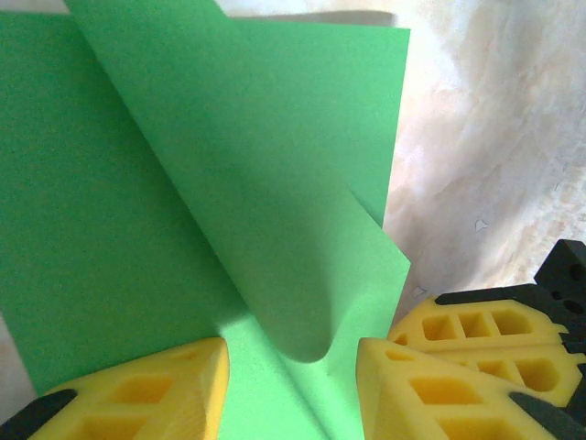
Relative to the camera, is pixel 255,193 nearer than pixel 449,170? Yes
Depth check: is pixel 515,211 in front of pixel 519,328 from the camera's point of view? No
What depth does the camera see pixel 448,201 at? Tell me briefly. The z-distance from the camera to pixel 448,201 is 0.147 m.
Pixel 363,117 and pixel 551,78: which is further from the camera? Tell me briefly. Measured from the camera, the farther of pixel 363,117 and pixel 551,78 is pixel 551,78.
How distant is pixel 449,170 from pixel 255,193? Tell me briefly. The vector from pixel 255,193 to pixel 449,170 has a length of 0.093 m.
